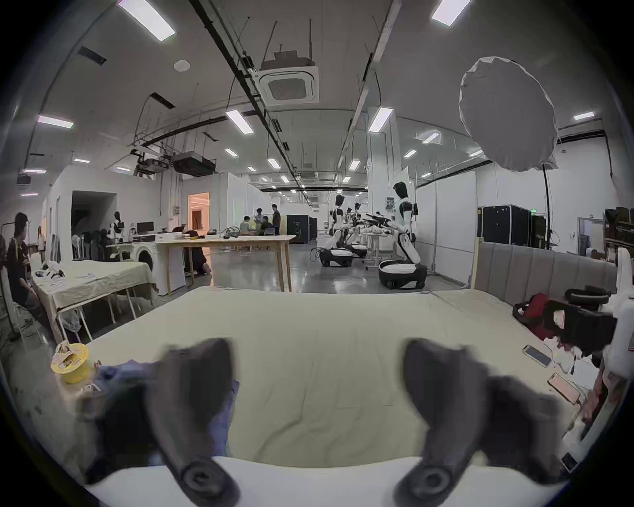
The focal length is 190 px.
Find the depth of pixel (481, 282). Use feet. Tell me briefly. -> Looks like 3.2 feet.
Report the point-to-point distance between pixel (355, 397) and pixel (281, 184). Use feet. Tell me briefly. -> It's about 29.7 feet.
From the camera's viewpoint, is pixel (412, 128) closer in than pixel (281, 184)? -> Yes.
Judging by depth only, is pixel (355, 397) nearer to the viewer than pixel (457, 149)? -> Yes.
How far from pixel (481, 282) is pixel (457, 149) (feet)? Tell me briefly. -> approx 28.2 feet
